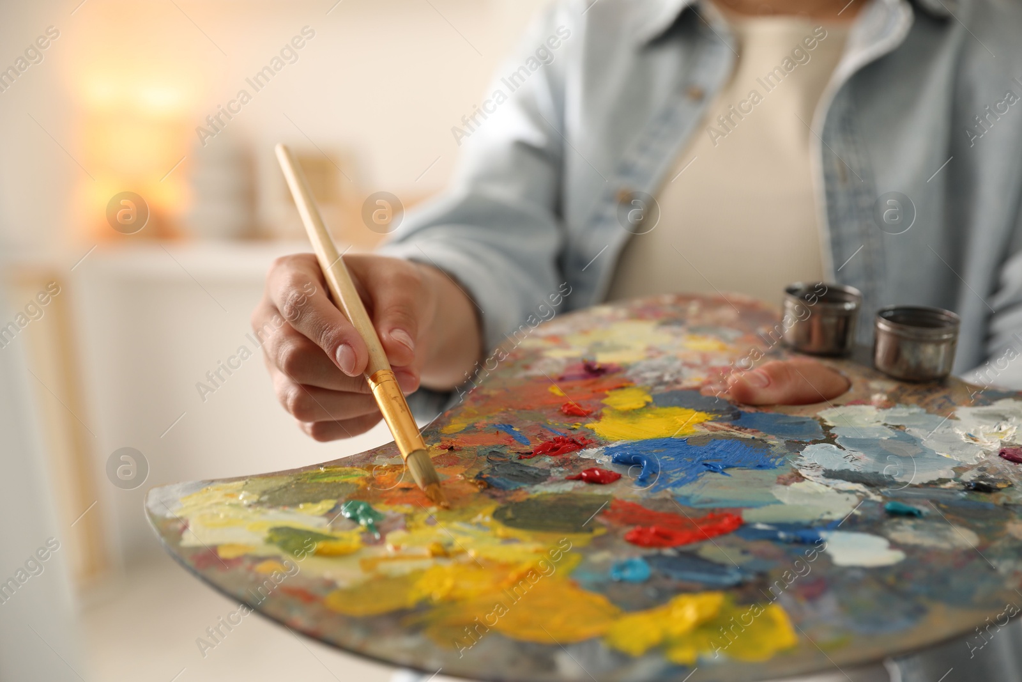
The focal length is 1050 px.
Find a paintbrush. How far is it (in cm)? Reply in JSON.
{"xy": [368, 334], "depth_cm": 47.9}
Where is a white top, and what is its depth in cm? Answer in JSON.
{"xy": [744, 175], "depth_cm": 72.9}
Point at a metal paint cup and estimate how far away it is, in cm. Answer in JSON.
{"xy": [915, 342], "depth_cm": 51.1}
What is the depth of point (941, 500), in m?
0.42
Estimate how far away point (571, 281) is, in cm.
77.6
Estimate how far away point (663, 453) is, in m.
0.45
